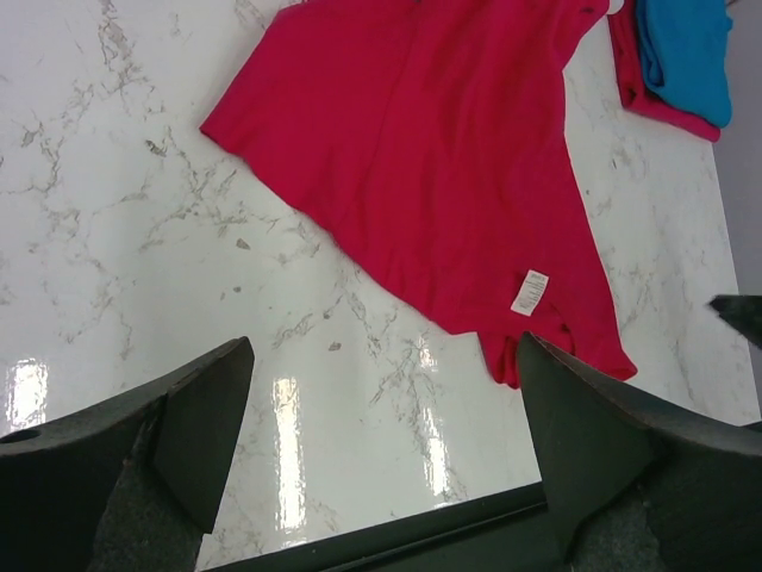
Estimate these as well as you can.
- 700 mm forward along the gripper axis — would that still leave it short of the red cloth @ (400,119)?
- no
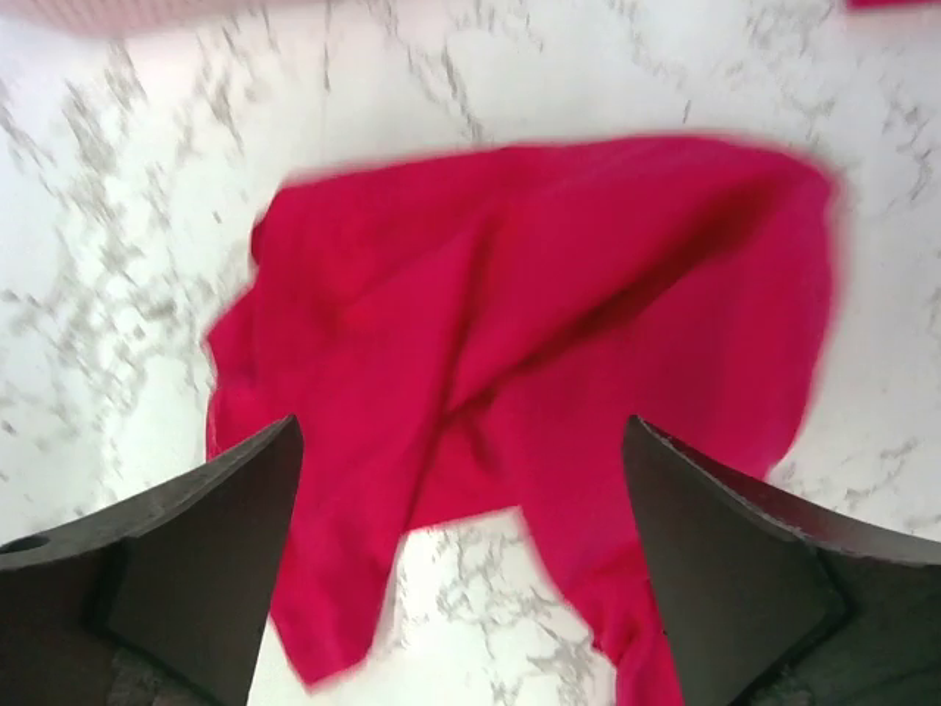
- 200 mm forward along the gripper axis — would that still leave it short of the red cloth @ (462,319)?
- no
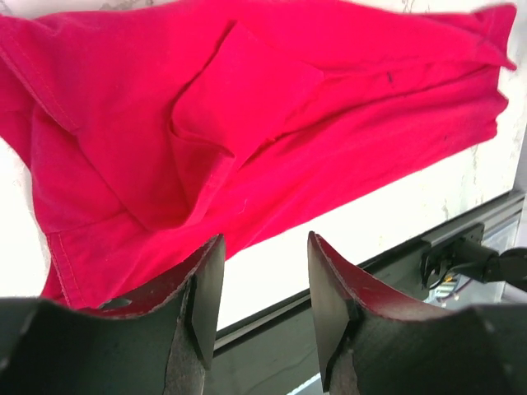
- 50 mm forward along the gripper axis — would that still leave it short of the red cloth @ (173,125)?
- yes
